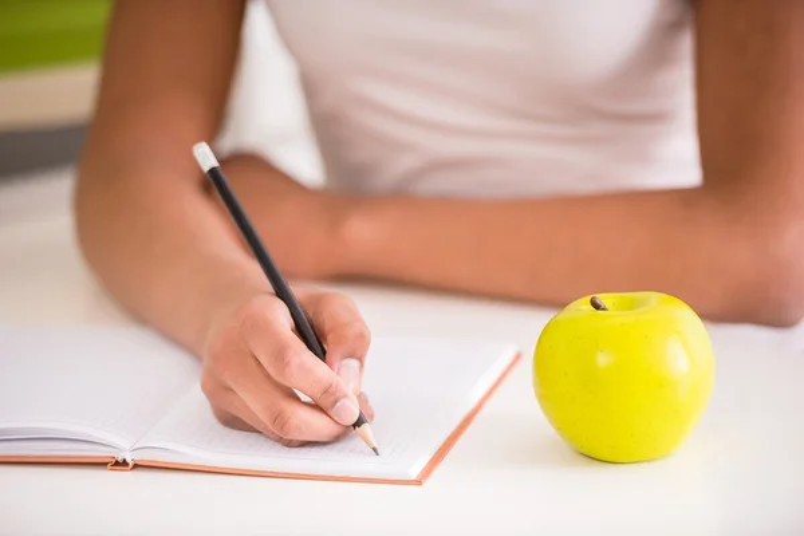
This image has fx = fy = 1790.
How far from the black pencil @ <271, 268> is the apple @ <625, 374>? (in inches)
6.8 inches.
How far is the black pencil @ <271, 268> from me, looking through this camera? (in inches)
32.4 inches.
Planning a pinch grasp: is the apple @ <625, 374> narrower than the 1 inch finger gap?
Nope.
If I'm looking through this camera, how far away is the apple @ <625, 374>? (in inches)
29.9 inches.
